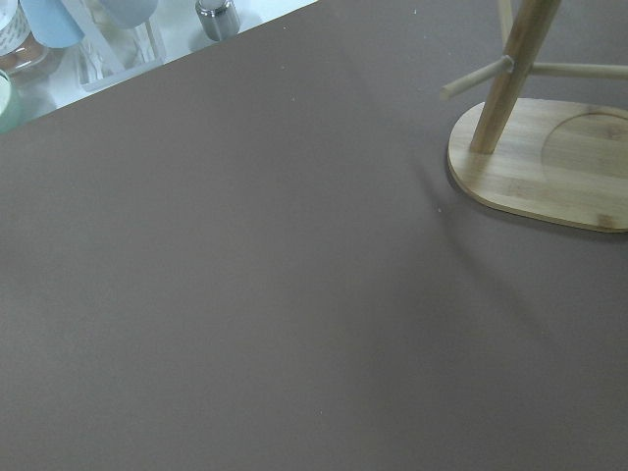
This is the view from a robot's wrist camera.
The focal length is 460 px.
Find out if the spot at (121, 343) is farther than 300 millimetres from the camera yep
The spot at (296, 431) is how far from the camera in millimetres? 395
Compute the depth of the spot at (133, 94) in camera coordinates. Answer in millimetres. 556
